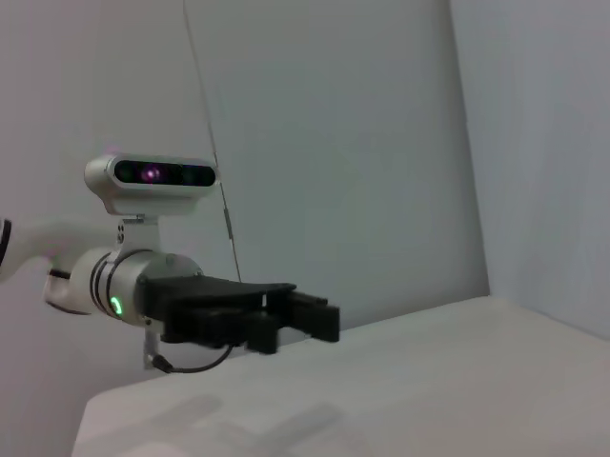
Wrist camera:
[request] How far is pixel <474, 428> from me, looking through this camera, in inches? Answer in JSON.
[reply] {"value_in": 20.5}
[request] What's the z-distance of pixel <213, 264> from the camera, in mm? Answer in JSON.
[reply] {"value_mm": 745}
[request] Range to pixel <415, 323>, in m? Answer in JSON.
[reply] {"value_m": 0.805}
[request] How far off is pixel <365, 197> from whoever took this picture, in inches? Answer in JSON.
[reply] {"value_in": 30.6}
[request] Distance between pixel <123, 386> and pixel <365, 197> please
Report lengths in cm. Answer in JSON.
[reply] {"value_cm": 40.0}
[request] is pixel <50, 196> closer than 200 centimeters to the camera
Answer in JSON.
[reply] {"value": true}
